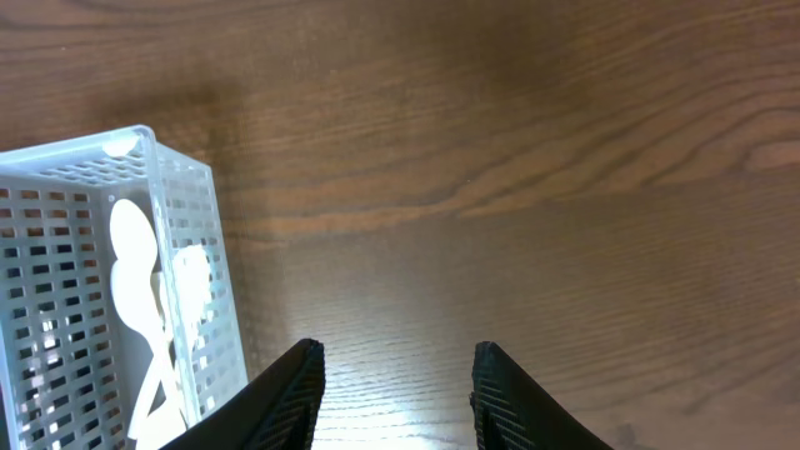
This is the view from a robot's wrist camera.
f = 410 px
Gripper needs to go left or right to reach the white basket seen at 76,358?
Answer:
Should be left.
What's the camera depth reading for the white basket seen at 76,358?
Answer:
30.2 cm or so.
